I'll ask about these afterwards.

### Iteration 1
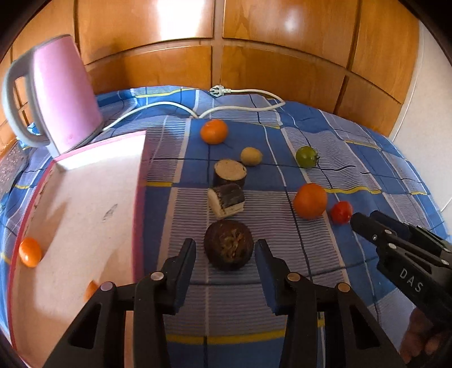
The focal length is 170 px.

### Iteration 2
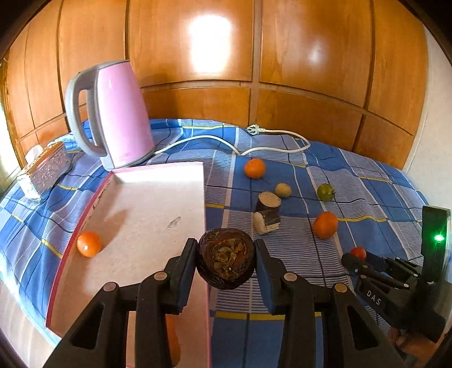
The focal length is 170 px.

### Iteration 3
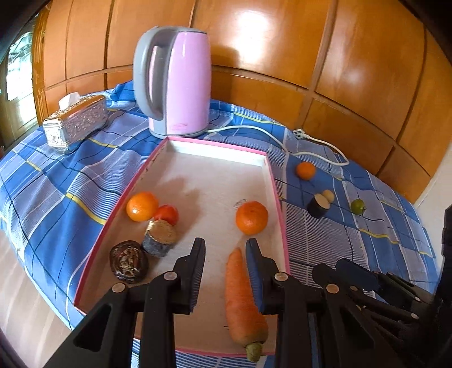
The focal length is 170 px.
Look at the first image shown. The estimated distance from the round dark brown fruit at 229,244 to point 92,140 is 32 cm.
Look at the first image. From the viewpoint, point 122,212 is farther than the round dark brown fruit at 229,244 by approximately 3 cm.
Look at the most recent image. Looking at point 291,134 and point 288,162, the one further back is point 291,134.
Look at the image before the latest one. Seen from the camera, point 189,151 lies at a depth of 36 cm.
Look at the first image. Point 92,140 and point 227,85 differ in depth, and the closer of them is point 92,140.
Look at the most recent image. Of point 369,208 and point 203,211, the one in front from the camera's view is point 203,211.
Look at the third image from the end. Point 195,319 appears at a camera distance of 11 cm.
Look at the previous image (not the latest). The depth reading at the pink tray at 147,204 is 26 cm.
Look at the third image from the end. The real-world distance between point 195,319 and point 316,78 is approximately 57 cm.
